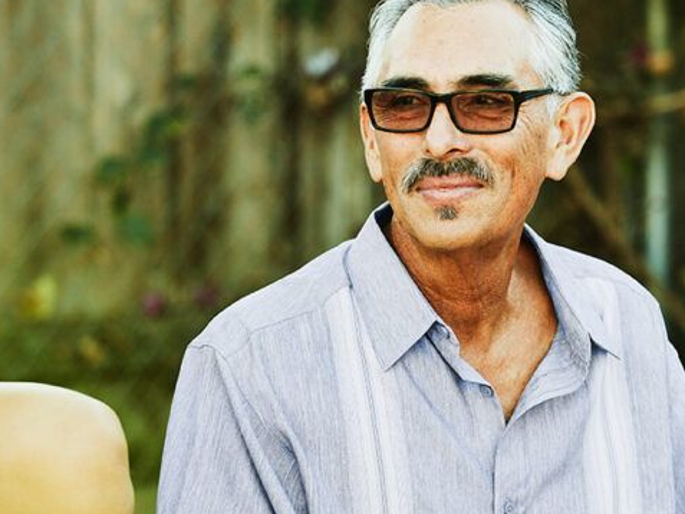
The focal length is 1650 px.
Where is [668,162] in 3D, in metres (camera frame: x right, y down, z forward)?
(1.16, -0.34, 5.83)

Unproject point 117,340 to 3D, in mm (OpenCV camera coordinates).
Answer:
(-679, 255, 5044)

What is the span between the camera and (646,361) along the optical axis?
7.85 feet

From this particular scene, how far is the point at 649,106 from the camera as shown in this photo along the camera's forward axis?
5.76m

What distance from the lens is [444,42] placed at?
2264mm

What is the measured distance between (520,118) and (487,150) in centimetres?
7

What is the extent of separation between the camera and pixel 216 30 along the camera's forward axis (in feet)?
16.9

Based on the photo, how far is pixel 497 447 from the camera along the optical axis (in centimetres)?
222

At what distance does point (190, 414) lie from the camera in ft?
7.06

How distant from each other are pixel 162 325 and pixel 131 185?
43 centimetres

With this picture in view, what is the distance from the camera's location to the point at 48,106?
4932 mm

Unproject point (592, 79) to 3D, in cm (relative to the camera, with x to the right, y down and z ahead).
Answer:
(86, -62, 568)

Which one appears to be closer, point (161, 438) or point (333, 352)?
point (333, 352)

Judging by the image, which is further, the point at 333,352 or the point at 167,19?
the point at 167,19

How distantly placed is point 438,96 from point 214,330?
436 mm

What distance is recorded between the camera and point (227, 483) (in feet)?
6.94

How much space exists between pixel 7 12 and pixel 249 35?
2.45 feet

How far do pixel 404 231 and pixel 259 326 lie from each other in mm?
280

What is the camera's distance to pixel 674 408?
2396mm

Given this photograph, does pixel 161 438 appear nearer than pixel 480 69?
No

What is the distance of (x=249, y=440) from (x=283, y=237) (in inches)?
124
